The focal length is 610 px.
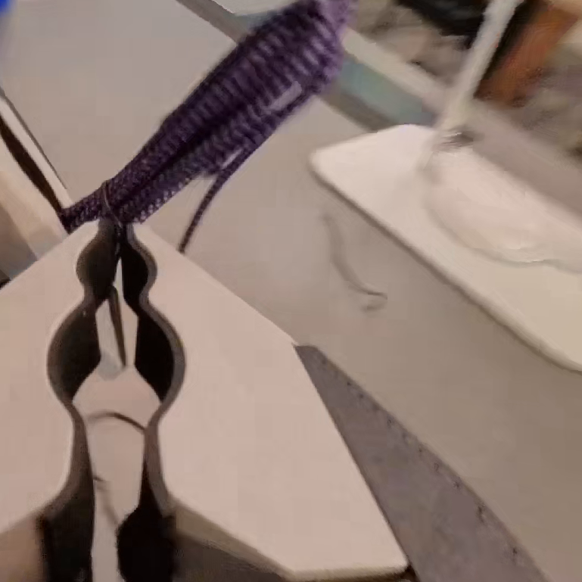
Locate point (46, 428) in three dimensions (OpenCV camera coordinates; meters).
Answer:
(-0.032, 0.018, 0.074)

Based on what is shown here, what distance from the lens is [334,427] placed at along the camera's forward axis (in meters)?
0.086

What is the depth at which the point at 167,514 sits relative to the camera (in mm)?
73

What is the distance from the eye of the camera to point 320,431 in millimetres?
85

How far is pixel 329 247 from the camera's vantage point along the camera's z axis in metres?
0.404

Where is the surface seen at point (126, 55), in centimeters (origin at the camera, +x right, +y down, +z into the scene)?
(-13.7, -19.6, 48.7)

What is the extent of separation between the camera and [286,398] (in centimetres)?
8.8

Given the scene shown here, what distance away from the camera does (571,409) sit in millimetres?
379

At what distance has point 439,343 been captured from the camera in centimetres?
37.6

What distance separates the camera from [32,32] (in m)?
0.453

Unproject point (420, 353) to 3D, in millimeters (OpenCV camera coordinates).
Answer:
(63, 34, 364)

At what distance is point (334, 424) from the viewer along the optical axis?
86mm
